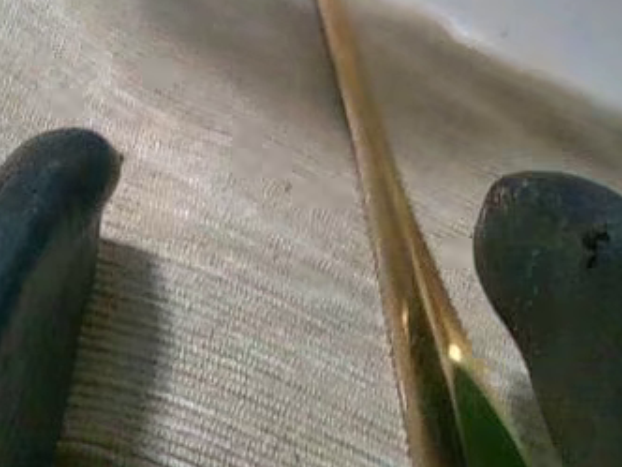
From this vantage point, how far off is the gold spoon located at (x=355, y=94)?
Answer:
About 13.7cm.
Can you tell how far point (x=40, y=188) is from the camera?
Answer:
About 8.3cm.
i need the depth for point (x=281, y=2)
Answer:
About 14.5cm.
When you look at this picture and think about how far things are from the camera, which would you say is nearer, point (x=413, y=441) or point (x=135, y=4)?
Answer:
Point (x=413, y=441).
